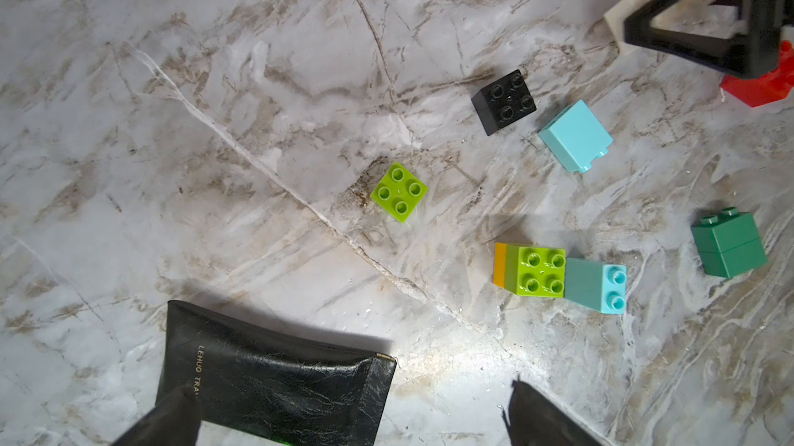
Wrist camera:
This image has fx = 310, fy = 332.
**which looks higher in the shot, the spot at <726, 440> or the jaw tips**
The jaw tips

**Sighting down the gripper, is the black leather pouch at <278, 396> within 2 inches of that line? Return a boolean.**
False

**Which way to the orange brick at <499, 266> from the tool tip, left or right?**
Right

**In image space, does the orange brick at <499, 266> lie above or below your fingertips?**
Above

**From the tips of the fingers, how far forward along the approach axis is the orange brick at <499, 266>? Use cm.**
Approx. 13.8 centimetres

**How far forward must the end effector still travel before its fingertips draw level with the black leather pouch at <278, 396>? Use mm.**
Approx. 93 millimetres

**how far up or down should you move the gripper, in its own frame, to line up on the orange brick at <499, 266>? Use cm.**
4.8 centimetres down

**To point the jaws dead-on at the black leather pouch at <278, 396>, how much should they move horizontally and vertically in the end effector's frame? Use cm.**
5.6 centimetres left; 12.7 centimetres down

